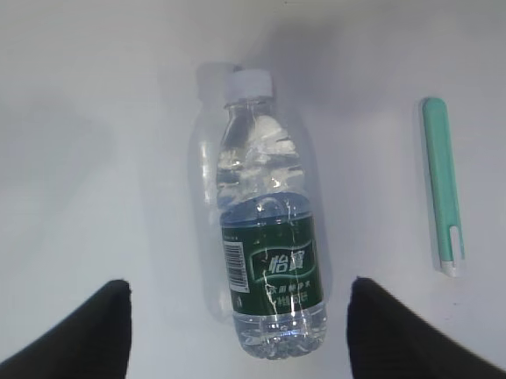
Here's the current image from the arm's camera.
**Question:** I'm curious how wide the teal knife is. I need it in inches.
**Answer:** 0.6

**Question:** Please, the length of the teal knife? I need it in inches.
**Answer:** 5.2

**Question:** From this vantage point, how far off is the teal knife? I need it in inches.
**Answer:** 12.2

